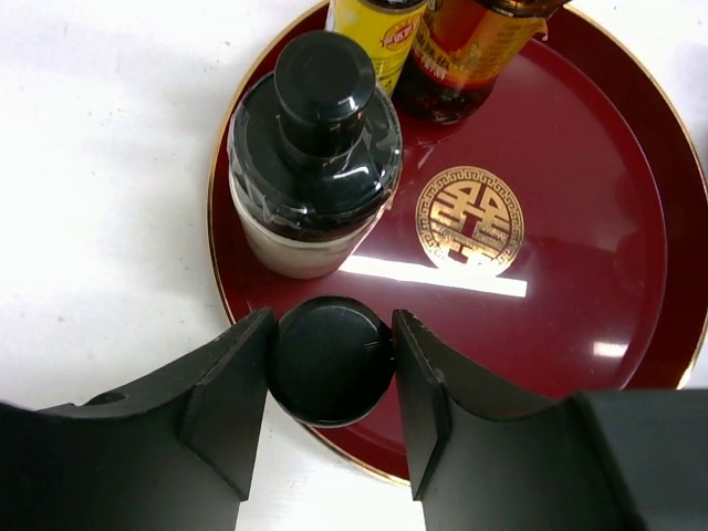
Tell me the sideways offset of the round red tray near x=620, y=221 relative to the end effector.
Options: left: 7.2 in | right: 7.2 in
right: 7.2 in
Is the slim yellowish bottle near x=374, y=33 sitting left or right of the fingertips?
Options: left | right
right
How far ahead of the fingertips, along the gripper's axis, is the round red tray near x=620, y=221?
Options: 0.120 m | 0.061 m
0.120 m
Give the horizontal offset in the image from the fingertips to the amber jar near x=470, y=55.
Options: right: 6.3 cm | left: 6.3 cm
right: 6.3 cm
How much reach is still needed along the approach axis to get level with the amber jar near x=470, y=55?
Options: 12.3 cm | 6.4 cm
12.3 cm
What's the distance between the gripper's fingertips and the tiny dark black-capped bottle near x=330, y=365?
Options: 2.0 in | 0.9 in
0.9 in
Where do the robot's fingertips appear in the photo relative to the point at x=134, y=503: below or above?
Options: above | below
above
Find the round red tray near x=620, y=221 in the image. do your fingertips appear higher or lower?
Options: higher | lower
lower
